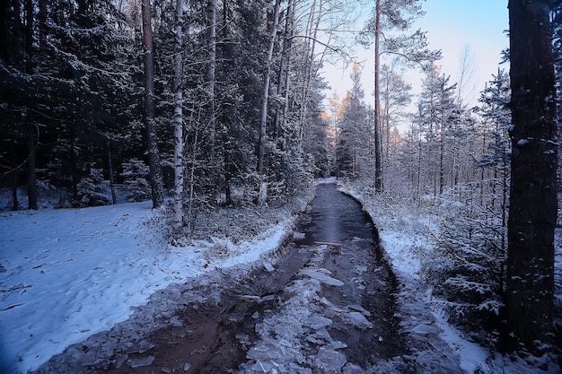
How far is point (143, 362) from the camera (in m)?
3.206
